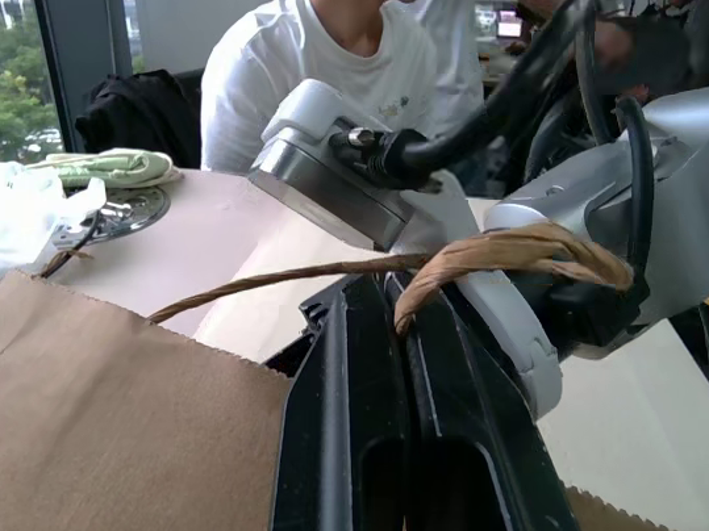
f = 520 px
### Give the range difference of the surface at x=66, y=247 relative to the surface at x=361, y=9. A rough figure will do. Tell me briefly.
-33 cm.

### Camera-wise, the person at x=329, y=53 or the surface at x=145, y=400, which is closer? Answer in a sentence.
The surface at x=145, y=400 is closest.

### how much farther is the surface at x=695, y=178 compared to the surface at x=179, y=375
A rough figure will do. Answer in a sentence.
My estimate is 6 cm.

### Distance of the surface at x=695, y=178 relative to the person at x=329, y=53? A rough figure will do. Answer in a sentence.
I get 72 cm.

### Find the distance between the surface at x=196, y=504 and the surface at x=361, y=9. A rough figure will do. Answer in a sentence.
I get 84 cm.

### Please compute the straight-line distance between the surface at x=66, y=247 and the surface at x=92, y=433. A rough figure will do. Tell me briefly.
Estimated: 43 cm.

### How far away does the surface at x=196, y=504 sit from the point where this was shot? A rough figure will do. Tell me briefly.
Approximately 9 cm.

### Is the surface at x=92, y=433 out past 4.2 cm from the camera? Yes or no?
Yes.

